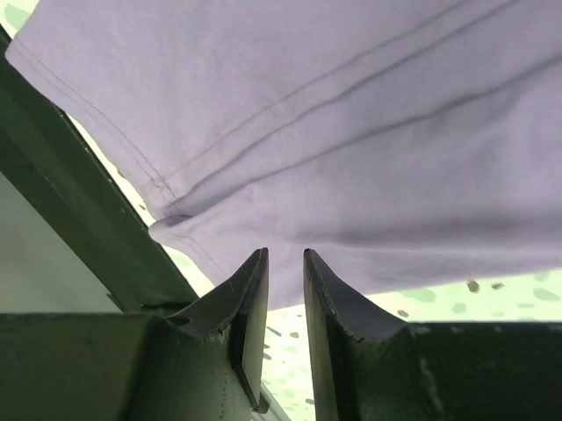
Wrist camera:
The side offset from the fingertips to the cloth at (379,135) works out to 4 centimetres to the right.
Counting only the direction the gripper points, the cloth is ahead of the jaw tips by 5 centimetres.
